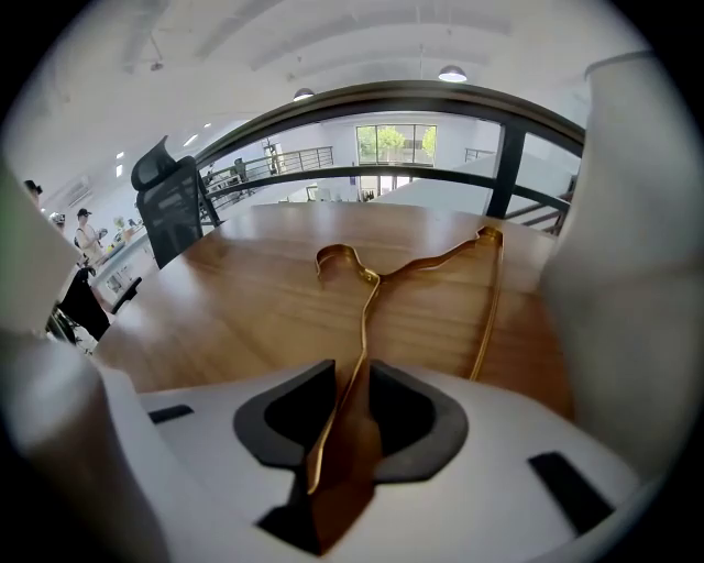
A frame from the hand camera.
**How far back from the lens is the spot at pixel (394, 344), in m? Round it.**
0.12

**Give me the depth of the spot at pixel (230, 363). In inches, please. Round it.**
5

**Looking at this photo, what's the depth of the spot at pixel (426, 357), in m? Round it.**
0.11

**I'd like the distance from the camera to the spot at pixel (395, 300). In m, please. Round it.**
0.15

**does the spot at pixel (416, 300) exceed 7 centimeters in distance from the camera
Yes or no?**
yes

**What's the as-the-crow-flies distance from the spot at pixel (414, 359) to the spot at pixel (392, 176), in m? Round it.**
0.48

